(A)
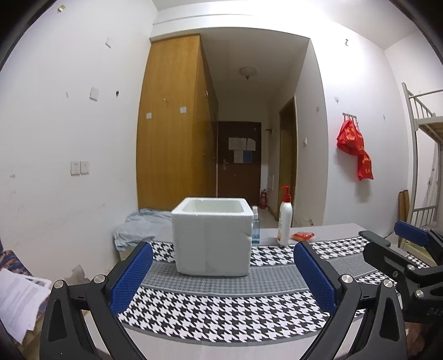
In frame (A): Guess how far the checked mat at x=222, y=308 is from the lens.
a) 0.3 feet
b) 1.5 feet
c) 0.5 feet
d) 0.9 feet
d
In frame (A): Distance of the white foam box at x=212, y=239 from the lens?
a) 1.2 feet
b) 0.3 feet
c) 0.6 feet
a
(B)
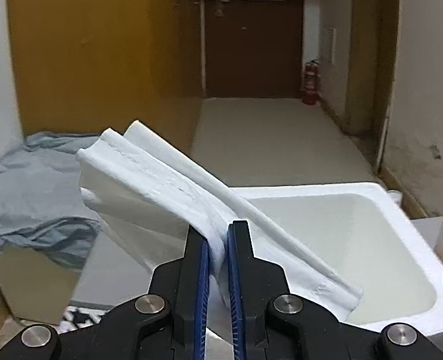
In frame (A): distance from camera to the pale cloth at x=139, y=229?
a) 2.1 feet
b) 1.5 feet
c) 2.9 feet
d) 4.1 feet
d
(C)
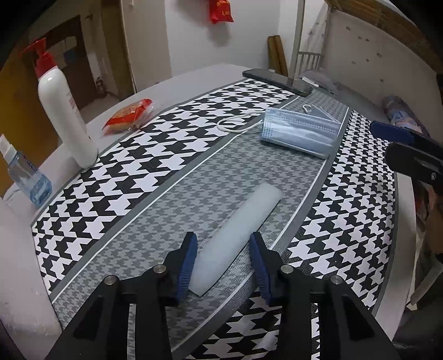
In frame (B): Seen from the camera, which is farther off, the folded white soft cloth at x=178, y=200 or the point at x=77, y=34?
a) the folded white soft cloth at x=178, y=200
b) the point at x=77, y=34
b
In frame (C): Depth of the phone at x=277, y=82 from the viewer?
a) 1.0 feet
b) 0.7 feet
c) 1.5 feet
a
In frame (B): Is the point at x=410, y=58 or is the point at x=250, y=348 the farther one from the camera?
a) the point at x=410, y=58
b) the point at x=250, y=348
a
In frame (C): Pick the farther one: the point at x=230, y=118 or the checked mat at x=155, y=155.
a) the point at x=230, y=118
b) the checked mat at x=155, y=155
a
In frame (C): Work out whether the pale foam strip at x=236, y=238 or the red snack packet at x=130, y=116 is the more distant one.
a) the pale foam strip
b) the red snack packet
b
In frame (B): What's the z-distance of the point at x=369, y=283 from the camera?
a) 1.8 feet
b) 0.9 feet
b
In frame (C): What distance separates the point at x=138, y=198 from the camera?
0.5 feet.
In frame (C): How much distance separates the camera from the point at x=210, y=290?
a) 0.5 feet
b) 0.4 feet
b
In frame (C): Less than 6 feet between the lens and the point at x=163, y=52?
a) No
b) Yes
b
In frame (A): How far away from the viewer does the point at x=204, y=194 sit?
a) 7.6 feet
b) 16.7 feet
a
